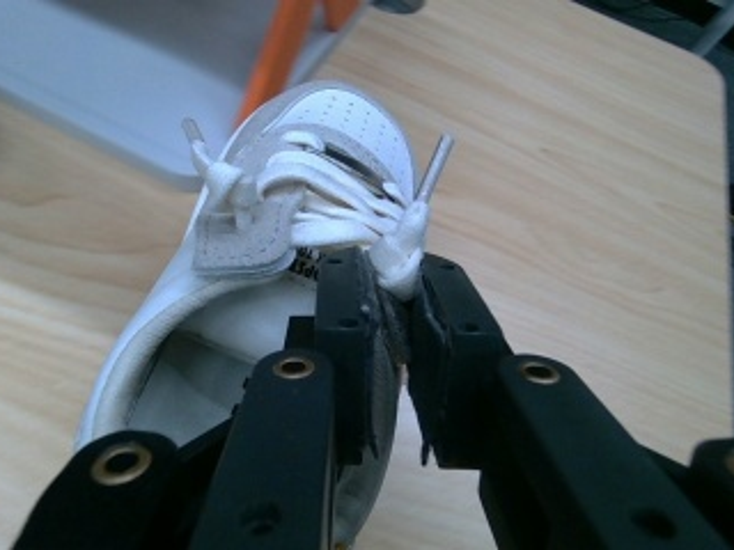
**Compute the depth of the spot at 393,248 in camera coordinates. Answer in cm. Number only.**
10.0

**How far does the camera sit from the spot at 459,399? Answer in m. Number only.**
0.078

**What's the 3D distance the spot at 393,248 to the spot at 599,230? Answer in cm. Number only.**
21.9

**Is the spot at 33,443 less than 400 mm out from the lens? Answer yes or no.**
Yes

